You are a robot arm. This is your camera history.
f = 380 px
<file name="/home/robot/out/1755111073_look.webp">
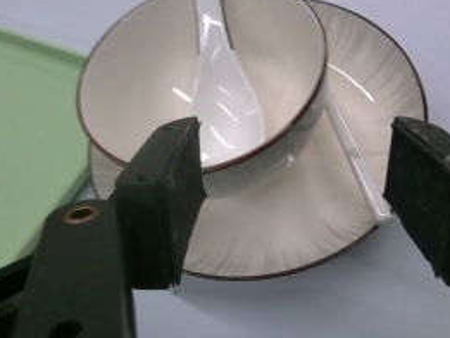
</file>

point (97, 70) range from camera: 19 cm
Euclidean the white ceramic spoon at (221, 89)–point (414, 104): 10 cm
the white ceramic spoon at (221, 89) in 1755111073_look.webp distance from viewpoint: 20 cm
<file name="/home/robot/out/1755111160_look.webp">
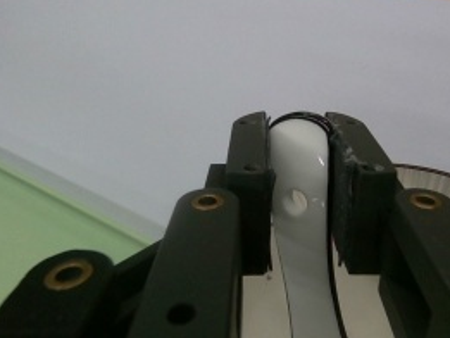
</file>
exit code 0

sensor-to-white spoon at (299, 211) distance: 10 cm
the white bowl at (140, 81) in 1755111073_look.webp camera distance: 20 cm
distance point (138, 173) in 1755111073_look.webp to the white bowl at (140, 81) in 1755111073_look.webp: 13 cm
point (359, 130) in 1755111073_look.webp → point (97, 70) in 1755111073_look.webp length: 14 cm
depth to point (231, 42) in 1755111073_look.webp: 20 cm
